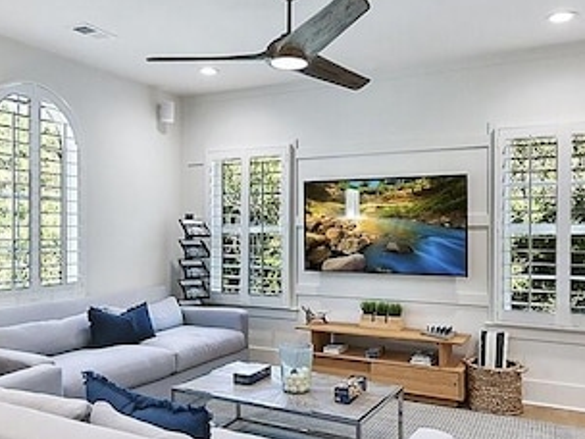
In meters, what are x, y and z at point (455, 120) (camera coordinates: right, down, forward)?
(1.36, -0.83, 4.96)

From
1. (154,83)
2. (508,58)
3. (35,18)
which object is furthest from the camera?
(154,83)

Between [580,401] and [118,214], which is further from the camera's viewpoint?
[118,214]

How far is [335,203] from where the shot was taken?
212 inches

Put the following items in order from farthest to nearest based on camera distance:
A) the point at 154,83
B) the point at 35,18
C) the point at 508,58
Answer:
the point at 154,83 → the point at 508,58 → the point at 35,18

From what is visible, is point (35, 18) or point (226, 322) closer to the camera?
point (35, 18)

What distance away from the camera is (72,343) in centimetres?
424

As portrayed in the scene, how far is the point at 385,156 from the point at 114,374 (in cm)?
292

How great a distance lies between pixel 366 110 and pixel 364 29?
1.23 meters

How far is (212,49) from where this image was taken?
4642 mm

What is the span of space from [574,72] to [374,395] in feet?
9.77

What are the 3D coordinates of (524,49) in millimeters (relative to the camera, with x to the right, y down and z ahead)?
(1816, -1330, 4652)

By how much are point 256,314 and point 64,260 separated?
1.91 metres

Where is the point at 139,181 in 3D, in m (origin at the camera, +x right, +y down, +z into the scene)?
(-1.48, -0.36, 5.65)

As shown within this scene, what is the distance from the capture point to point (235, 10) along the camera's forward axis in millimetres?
3830

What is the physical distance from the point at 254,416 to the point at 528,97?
323cm

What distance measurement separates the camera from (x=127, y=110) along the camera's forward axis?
5514 millimetres

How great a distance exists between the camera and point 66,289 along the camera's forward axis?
4836 millimetres

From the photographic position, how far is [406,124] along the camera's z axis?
17.0 ft

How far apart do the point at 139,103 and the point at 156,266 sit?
162 cm

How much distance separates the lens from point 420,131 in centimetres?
510

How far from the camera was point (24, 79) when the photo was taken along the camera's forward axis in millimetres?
4514

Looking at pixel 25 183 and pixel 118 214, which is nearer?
pixel 25 183
